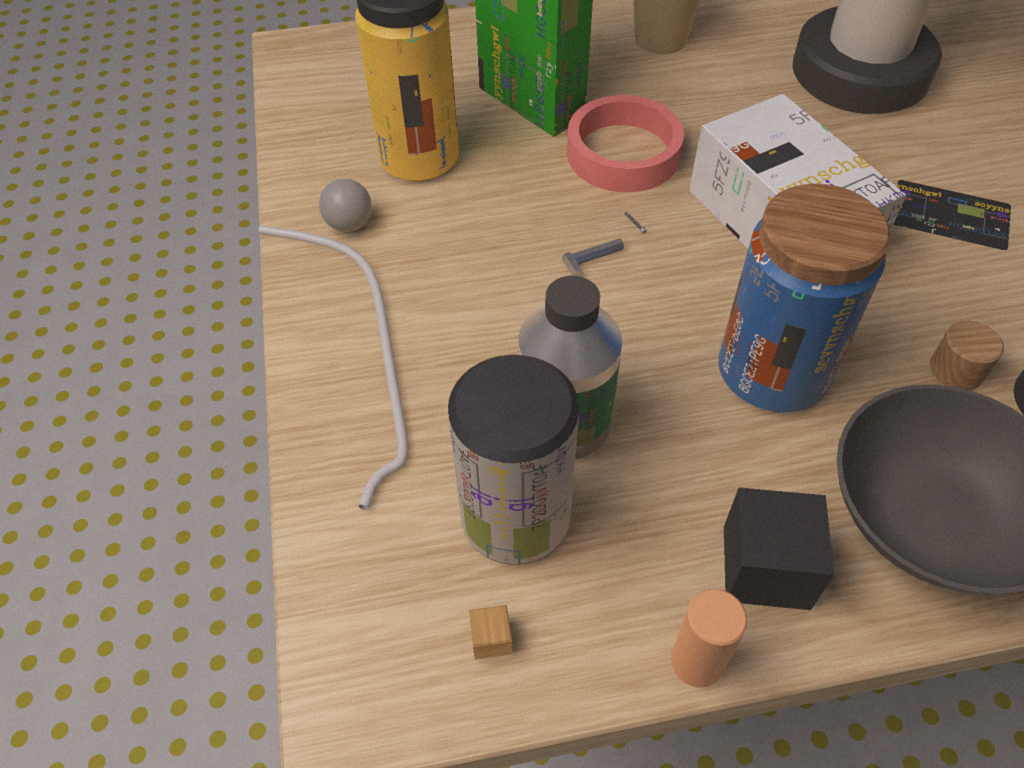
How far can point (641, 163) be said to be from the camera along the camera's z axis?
70.1 centimetres

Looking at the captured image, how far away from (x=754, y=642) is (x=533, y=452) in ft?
0.587

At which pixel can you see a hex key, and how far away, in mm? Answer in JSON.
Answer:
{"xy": [590, 255], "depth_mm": 667}

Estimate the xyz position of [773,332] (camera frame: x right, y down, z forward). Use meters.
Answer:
(0.154, -0.030, 0.528)

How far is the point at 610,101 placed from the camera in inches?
29.45

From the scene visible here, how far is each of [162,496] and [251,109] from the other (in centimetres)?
86.9

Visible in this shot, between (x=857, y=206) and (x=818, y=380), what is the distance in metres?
0.111

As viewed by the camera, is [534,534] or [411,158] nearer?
[534,534]

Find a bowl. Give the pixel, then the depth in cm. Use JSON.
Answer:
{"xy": [939, 485], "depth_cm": 55.1}

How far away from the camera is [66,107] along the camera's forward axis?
1783 mm

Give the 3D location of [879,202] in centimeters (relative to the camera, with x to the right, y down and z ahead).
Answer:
(25.1, -12.4, 61.4)

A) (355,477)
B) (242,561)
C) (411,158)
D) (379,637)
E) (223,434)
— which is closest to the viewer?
(379,637)

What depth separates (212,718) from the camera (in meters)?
1.076

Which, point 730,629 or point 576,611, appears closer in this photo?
point 730,629

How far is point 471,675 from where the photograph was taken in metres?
0.489

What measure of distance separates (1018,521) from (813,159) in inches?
10.97

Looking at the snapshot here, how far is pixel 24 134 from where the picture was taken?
1735mm

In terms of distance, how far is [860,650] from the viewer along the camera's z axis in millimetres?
495

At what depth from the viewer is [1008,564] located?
50.9cm
